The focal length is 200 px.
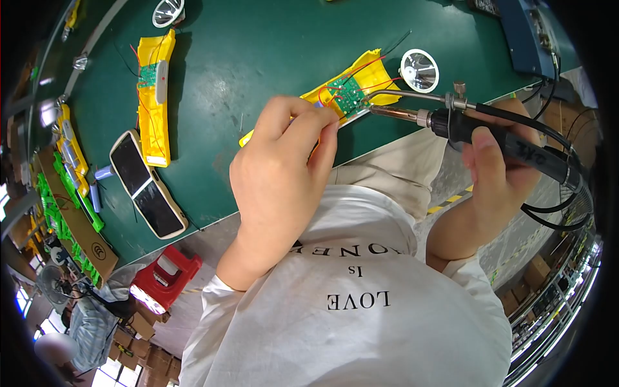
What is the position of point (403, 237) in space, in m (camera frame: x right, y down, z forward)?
(0.181, 0.083, 0.321)

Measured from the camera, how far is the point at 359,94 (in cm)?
15.5

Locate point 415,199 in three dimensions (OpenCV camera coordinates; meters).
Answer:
(0.231, 0.016, 0.365)

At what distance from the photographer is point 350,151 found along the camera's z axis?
8.17 inches

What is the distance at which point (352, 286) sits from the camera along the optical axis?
18.5cm

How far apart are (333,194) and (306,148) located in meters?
0.228

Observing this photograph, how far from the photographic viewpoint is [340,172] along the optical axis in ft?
1.249

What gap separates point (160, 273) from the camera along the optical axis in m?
1.220

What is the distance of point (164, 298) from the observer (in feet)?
3.034

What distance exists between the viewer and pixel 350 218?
0.310m

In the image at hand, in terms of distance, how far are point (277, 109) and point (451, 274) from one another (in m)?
0.300

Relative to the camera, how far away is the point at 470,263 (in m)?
0.196

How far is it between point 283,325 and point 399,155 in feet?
1.204

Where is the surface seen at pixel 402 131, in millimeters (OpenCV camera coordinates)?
(110, -65, 194)

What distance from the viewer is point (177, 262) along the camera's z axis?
1.216 meters
